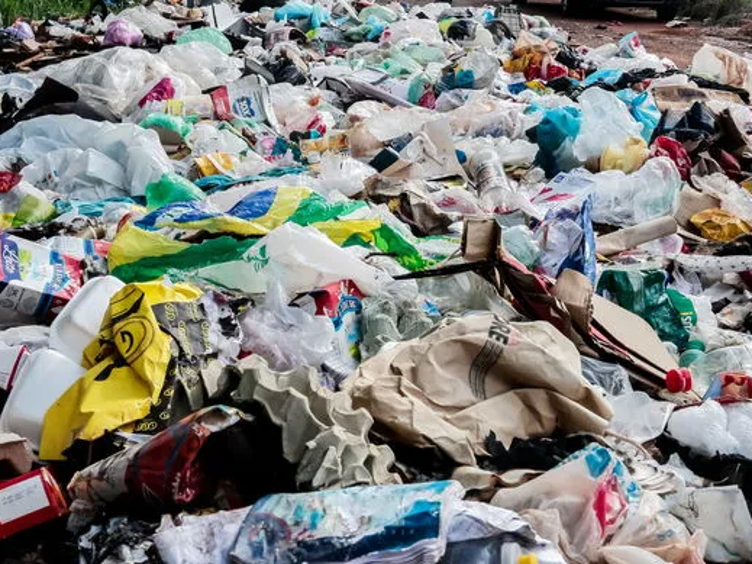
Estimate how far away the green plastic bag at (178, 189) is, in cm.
372.9
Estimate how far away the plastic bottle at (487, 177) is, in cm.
418.8
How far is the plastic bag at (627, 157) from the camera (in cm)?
449.6
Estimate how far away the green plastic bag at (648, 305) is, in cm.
293.6
